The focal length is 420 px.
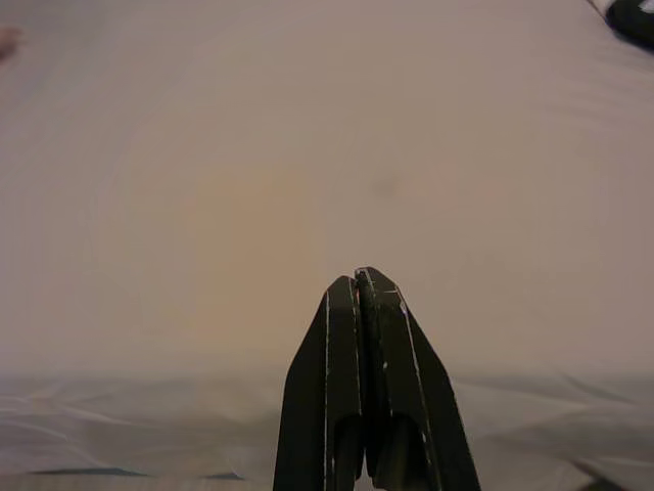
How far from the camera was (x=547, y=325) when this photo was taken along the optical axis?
0.250 m

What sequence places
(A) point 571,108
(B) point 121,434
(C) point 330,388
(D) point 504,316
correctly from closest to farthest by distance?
1. (C) point 330,388
2. (D) point 504,316
3. (B) point 121,434
4. (A) point 571,108

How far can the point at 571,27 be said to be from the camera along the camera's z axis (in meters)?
0.439

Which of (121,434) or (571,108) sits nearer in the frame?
(121,434)

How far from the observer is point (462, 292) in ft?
0.878

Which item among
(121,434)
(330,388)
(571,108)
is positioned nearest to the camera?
(330,388)

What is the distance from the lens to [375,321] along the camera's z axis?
0.263ft

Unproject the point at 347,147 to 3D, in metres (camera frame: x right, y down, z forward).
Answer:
(0.014, -0.085, 0.367)

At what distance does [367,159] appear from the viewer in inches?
13.94

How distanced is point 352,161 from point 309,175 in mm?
38

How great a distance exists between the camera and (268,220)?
0.328m

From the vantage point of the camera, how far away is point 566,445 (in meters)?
0.273

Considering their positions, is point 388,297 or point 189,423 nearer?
point 388,297

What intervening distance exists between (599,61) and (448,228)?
0.834 feet

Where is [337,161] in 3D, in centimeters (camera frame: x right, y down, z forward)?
(0.5, -7.1, 35.7)

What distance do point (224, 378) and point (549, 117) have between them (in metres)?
0.333

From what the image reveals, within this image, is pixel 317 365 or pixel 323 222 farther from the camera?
pixel 323 222

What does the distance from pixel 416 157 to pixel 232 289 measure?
7.17 inches

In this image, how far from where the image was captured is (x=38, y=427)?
0.309m

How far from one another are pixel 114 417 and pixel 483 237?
28.3cm

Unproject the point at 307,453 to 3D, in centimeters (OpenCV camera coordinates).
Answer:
(-0.4, 3.1, 6.2)

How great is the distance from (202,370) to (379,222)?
159 mm

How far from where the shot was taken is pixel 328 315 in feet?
0.275
